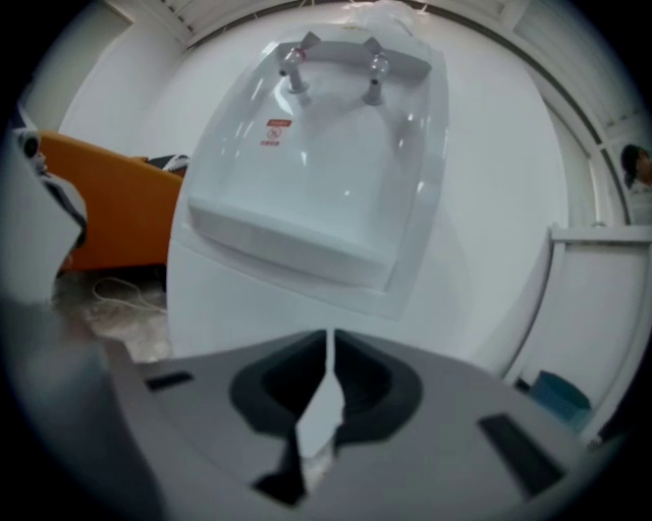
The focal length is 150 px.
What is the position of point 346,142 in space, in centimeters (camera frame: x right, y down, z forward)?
(2.0, -12.6, 14.9)

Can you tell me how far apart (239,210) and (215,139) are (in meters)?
0.102

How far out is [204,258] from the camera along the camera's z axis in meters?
0.140

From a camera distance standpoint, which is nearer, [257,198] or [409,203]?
[409,203]

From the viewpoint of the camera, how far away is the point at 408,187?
0.133 m

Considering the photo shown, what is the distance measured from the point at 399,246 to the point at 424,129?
0.443ft

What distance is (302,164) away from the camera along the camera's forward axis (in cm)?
15.4

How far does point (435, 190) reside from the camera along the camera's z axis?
120mm

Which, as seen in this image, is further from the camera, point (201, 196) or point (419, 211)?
point (201, 196)

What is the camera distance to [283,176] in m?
0.156

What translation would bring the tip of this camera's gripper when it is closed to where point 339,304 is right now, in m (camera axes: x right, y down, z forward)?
(0.016, -0.009, 0.025)

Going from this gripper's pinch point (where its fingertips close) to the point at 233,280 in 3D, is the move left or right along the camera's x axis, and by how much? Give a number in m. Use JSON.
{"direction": "left", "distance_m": 0.089}

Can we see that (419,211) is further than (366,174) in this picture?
No

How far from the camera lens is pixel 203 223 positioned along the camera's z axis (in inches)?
5.11

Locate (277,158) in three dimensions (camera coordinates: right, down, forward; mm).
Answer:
(-60, -113, 156)

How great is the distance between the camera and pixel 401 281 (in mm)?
125

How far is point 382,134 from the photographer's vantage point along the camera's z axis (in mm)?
144

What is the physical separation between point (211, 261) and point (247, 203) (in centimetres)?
7.7

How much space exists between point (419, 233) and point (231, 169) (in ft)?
0.740

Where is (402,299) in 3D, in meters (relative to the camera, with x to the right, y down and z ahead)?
(0.066, 0.040, 0.127)

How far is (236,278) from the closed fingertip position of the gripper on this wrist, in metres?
0.096

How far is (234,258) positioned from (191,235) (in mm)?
72

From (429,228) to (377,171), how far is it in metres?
0.080

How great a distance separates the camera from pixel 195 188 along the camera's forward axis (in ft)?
0.463
